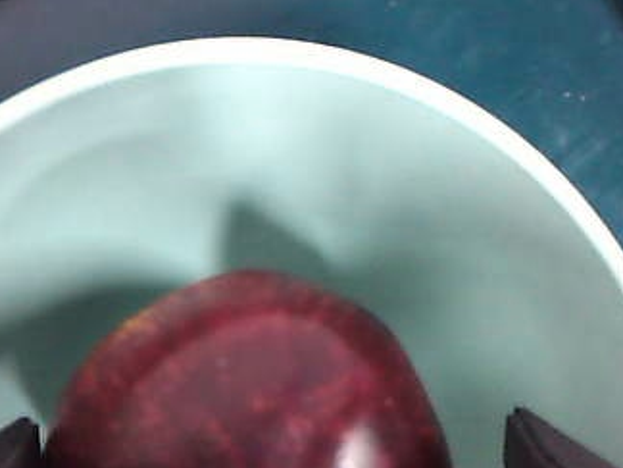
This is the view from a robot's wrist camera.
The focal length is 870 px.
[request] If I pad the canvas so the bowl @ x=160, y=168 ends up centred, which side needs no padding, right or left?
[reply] right
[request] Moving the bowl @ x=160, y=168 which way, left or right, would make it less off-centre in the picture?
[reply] right
